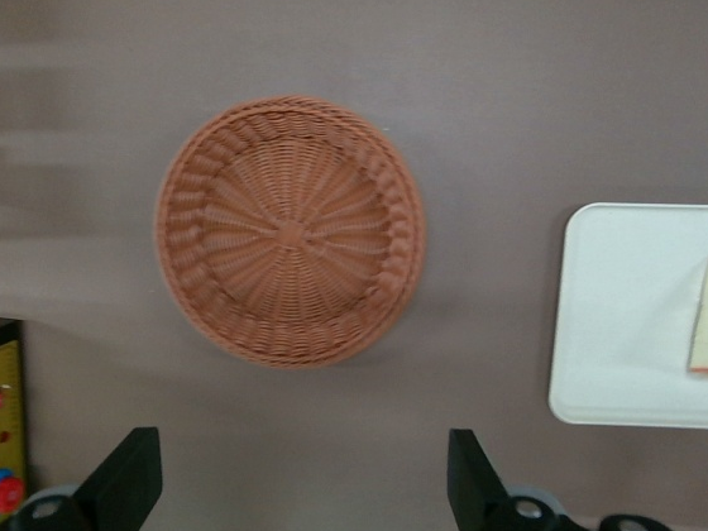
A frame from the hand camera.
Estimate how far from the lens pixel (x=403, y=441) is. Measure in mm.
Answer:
617
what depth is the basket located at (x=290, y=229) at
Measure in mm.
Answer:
570
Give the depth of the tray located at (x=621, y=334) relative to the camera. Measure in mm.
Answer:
582
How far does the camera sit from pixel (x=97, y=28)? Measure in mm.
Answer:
556
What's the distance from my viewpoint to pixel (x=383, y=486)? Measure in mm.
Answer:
628
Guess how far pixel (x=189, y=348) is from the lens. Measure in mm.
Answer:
610
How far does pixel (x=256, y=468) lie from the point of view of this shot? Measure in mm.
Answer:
632
